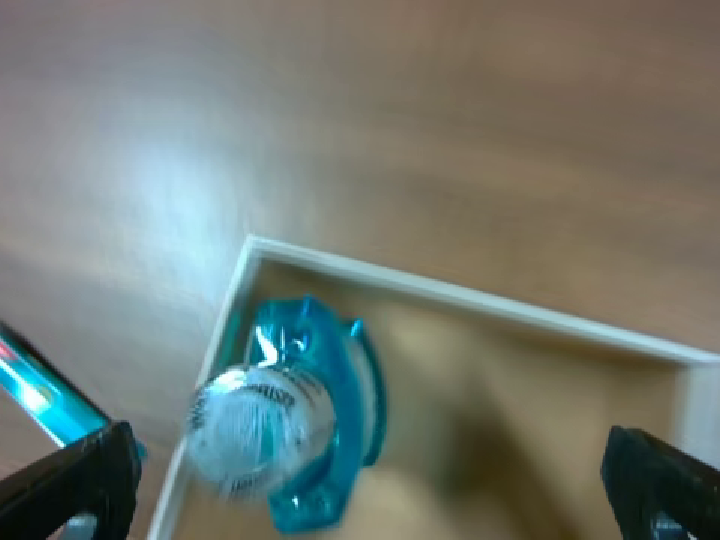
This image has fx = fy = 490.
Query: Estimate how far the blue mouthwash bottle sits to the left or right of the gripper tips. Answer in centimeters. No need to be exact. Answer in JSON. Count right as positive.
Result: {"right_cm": -2}
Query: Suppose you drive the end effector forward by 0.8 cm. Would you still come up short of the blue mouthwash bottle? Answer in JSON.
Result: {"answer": true}
